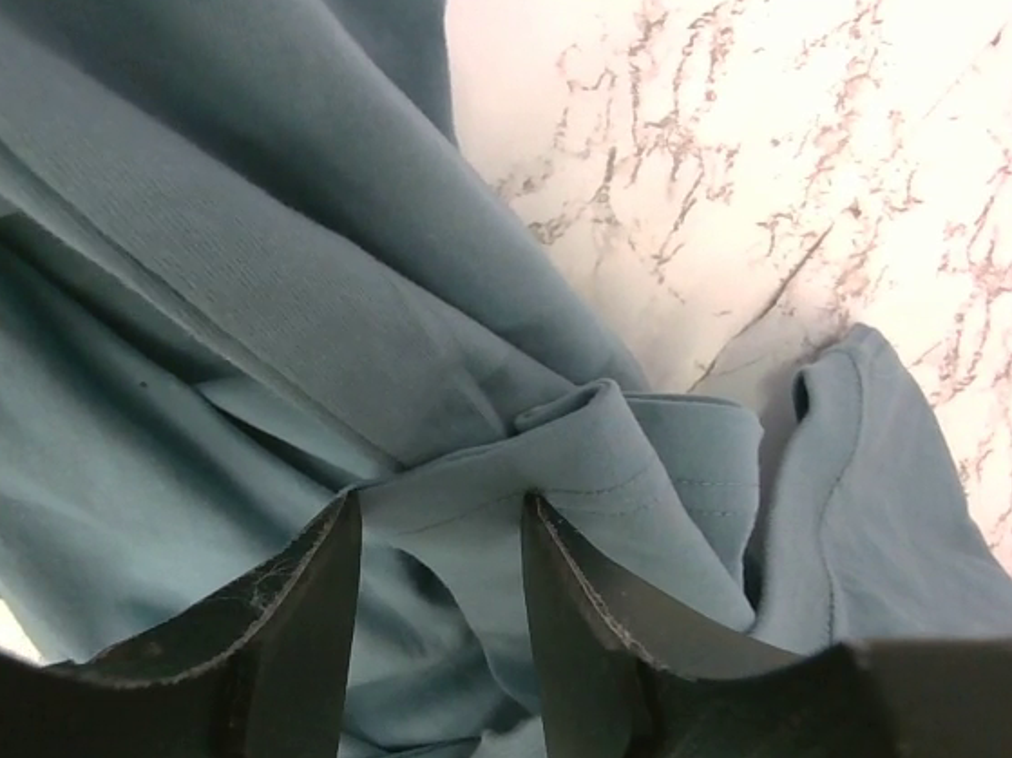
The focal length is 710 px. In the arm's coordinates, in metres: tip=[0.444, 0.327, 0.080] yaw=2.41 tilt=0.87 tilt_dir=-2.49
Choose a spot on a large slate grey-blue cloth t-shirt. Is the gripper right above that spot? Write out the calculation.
Large slate grey-blue cloth t-shirt: pixel (203, 283)
Spot straight below the gripper: (438, 518)
Gap right in the picture: about -0.043 m
Gap up in the picture: about 0.043 m
Picture right, in the arm's axes = (cos(yaw), sin(yaw)) = (cos(2.41), sin(2.41)) = (-0.744, 0.668)
Picture up, in the arm's axes = (-sin(yaw), cos(yaw)) = (-0.668, -0.744)
Move = gap right * picture right + gap up * picture up = -0.043 * (-0.744, 0.668) + 0.043 * (-0.668, -0.744) = (0.003, -0.061) m
New position = tip + move = (0.444, 0.327) + (0.003, -0.061) = (0.447, 0.266) m
Distance to move = sqrt(0.003^2 + (-0.061)^2) = 0.061 m
Lined up (within 0.02 m)? 0.061 >= 0.02, so no
